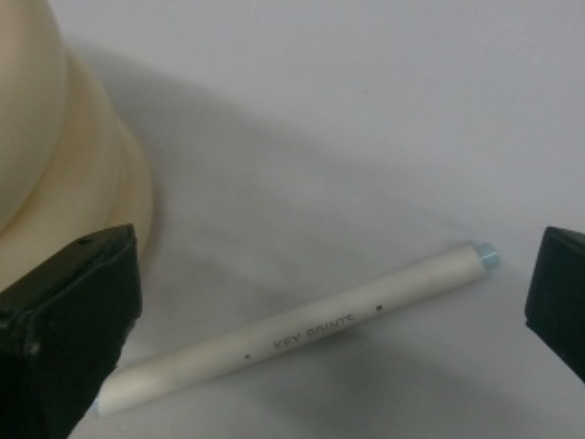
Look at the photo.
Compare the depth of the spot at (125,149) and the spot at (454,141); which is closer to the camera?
Should be the spot at (125,149).
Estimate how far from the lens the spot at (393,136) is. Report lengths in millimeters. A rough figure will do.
Somewhere near 170 mm.
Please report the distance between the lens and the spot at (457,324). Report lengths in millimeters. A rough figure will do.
Depth: 143 mm.
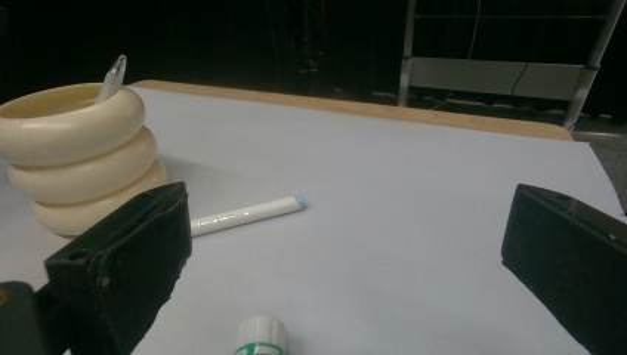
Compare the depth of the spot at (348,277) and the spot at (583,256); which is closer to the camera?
Should be the spot at (583,256).
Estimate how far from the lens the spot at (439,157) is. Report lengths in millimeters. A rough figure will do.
Somewhere near 327 mm.
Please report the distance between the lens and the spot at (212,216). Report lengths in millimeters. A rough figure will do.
Depth: 251 mm.
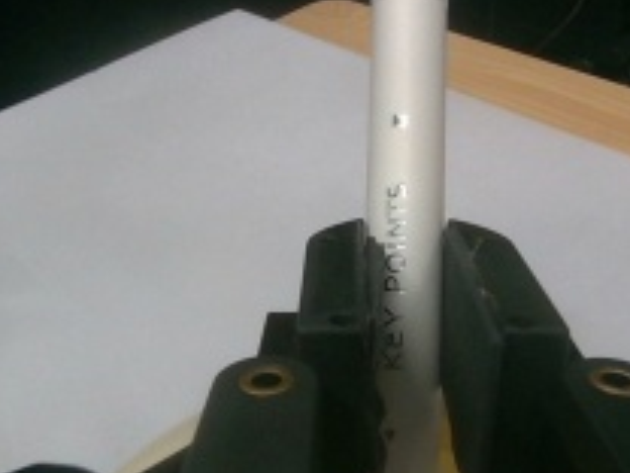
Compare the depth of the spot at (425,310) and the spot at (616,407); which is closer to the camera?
Should be the spot at (616,407).
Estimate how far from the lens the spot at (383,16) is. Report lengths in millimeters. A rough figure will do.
Somewhere near 91 mm.
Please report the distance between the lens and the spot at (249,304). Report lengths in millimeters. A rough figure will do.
Depth: 269 mm.
